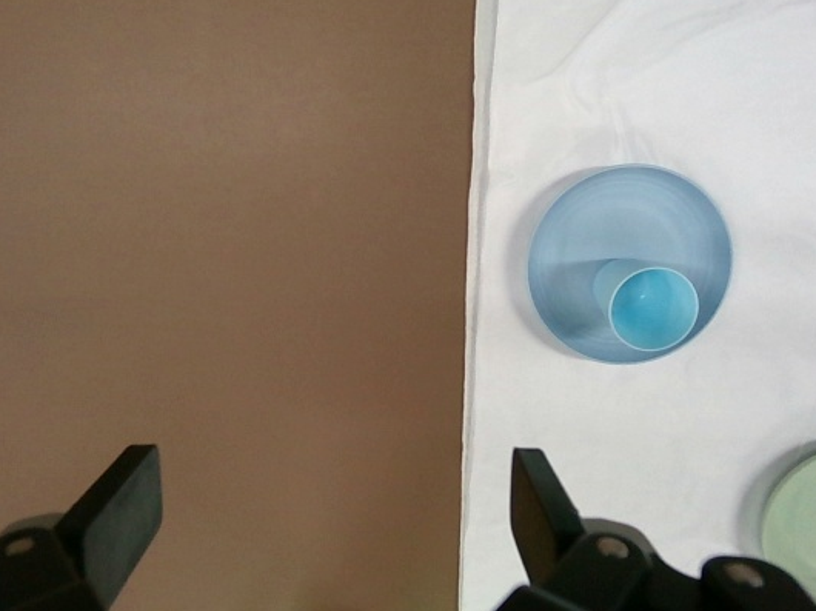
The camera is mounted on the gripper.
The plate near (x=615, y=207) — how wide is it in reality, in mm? 195 mm
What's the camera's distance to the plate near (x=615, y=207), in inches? 23.0 in
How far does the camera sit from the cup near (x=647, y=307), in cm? 55.6 cm
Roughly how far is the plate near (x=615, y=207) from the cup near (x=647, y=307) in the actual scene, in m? 0.102 m
